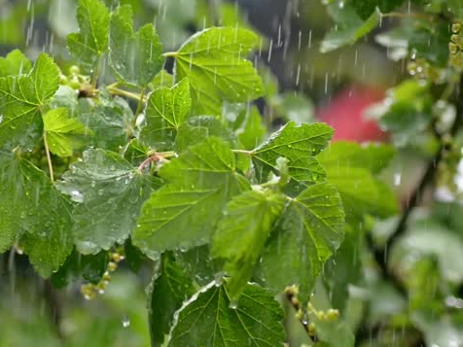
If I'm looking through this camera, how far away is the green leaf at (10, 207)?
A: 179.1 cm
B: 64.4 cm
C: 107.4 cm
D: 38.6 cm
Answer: B: 64.4 cm
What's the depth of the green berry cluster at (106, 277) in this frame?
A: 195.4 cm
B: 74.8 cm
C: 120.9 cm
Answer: B: 74.8 cm
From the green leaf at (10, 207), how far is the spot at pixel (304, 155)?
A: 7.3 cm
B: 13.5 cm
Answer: B: 13.5 cm
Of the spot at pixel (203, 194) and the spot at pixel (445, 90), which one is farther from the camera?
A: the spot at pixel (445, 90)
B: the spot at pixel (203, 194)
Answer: A: the spot at pixel (445, 90)
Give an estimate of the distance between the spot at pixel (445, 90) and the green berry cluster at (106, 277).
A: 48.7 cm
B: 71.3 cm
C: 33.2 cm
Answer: C: 33.2 cm
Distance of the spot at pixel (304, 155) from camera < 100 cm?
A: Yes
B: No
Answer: A: Yes
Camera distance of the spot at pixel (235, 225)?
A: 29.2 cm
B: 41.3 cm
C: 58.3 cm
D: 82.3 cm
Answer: C: 58.3 cm
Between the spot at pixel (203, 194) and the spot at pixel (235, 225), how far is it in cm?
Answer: 2.3 cm
